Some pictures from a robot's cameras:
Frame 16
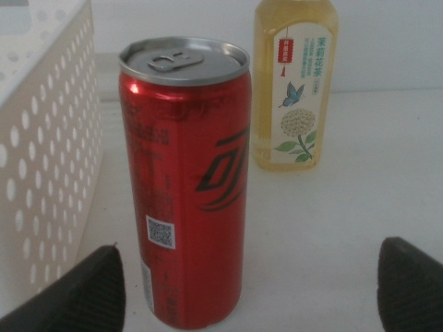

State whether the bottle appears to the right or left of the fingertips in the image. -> right
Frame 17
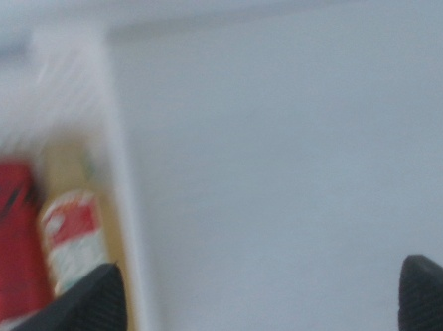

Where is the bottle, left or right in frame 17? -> left
